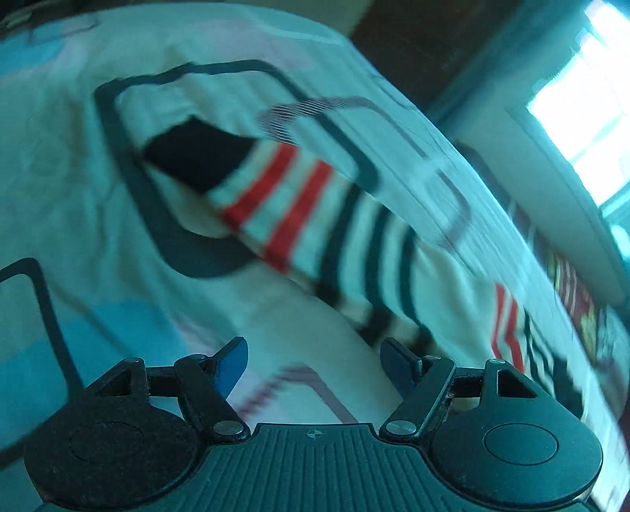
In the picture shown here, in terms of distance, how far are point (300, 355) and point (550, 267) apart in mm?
1785

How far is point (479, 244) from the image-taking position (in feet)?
1.123

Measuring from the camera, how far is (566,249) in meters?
1.419

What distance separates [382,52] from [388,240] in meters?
2.104

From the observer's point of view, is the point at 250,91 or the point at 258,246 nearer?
the point at 258,246

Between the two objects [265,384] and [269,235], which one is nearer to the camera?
[265,384]

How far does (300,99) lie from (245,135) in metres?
0.122

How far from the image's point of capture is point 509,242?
40.6 cm

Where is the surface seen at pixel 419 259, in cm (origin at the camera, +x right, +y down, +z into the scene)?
(9.3, -1.2, 25.3)

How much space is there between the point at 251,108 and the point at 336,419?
274mm

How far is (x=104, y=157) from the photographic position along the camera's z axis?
0.499 feet

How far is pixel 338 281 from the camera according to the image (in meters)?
0.189

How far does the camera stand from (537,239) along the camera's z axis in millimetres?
1504

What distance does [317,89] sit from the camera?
1.095ft

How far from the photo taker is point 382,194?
0.283m

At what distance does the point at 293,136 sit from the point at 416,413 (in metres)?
0.260

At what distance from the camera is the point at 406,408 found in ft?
0.225

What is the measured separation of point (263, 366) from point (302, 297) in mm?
50

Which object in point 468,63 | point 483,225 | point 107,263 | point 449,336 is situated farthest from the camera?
point 468,63

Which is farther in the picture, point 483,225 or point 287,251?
point 483,225

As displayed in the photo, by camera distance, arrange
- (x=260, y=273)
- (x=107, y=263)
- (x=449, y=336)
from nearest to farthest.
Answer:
(x=107, y=263) < (x=260, y=273) < (x=449, y=336)

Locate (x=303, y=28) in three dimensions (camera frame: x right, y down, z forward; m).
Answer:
(-0.024, -0.478, 0.428)

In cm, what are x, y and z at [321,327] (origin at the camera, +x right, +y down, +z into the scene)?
(0.3, 3.3, 17.6)
